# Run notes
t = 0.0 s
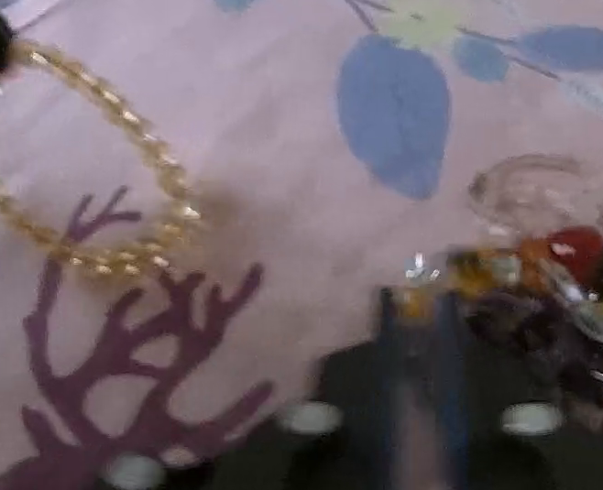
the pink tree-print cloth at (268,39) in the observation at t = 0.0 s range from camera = 19.2 centimetres
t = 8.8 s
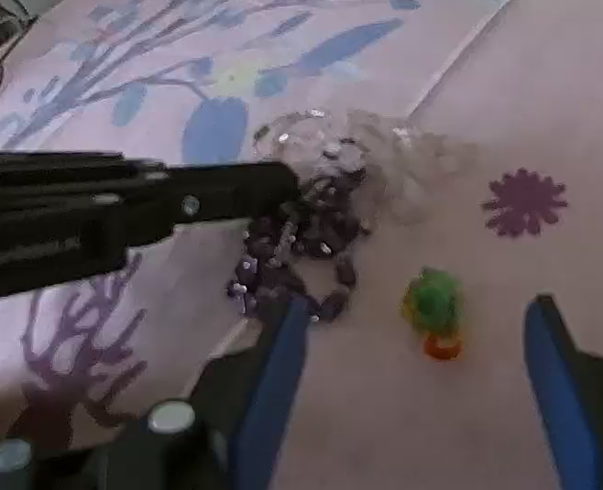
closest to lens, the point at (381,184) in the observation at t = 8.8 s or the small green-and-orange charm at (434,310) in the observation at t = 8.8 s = The small green-and-orange charm at (434,310) in the observation at t = 8.8 s
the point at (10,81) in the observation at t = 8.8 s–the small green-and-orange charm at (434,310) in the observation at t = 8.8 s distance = 50.9 centimetres
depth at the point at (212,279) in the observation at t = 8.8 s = 19.2 centimetres
